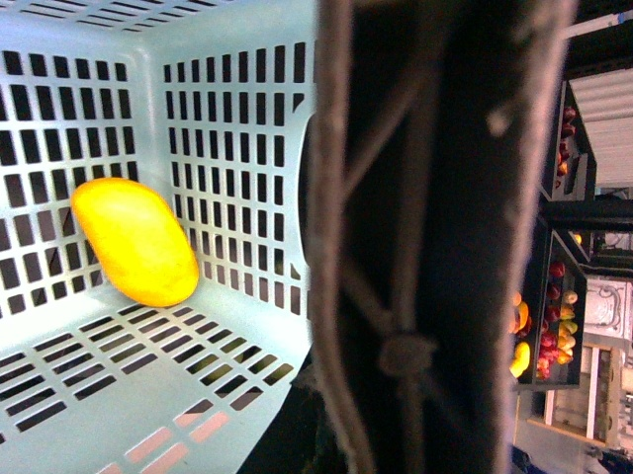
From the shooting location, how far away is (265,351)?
287 mm

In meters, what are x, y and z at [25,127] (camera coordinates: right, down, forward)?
(-0.181, -0.072, 0.243)

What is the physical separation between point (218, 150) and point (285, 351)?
0.147m

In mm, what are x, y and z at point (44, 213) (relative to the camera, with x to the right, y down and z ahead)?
(-186, -20, 267)

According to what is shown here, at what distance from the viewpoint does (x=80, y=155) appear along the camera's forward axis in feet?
0.879

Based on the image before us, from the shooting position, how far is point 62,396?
0.234m

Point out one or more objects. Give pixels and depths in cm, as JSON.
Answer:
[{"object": "yellow mango", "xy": [135, 242], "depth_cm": 25.7}]

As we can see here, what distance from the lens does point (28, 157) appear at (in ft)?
0.841

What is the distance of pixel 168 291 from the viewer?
28.0cm

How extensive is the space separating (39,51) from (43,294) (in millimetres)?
165

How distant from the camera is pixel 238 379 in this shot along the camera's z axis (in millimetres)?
256

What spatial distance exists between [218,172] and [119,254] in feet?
0.278

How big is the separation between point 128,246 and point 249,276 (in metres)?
0.093

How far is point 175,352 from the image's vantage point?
281 mm

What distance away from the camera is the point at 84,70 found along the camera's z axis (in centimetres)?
26.1
